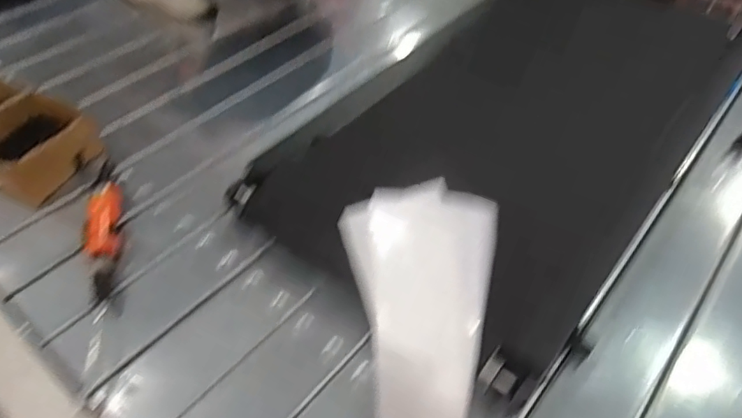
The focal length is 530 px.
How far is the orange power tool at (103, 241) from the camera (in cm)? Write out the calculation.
Edge pixels: (103, 182), (103, 301)
Actual size across the view ≈ 16.6 cm
Size in pixels = 301 - 182 = 119 px
Distance from the camera = focal length * actual size / size in pixels = 530 * 16.6 / 119 = 73.9 cm
